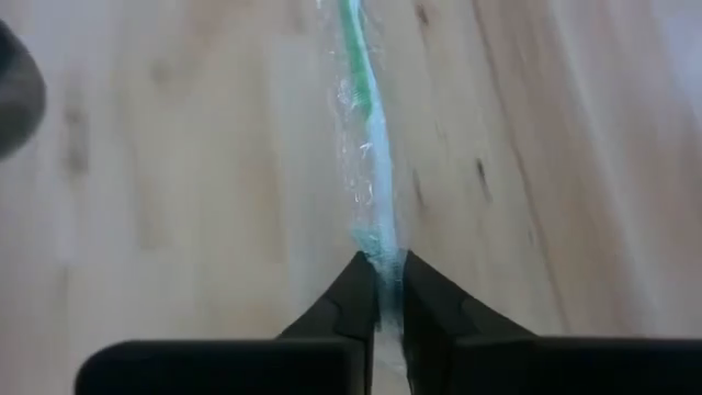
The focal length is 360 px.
**Question:** How far does the wrapped green toothbrush near 362,131 lie from the point of view of this shot?
A) 136 millimetres B) 87 millimetres
**Answer:** A

**Question:** From where this photo was taken, how far away is the point at 210,228?
A) 64 millimetres B) 133 millimetres
**Answer:** B

**Question:** what is distance of the point at 113,184 to the camera
A) 136 millimetres B) 79 millimetres
**Answer:** A

**Question:** Compared with the point at 355,249, is the point at 570,15 closer to the camera?
A) No B) Yes
**Answer:** A

**Question:** What's the camera's distance to the point at 656,153?
A) 96 millimetres B) 47 millimetres C) 67 millimetres D) 138 millimetres
**Answer:** D

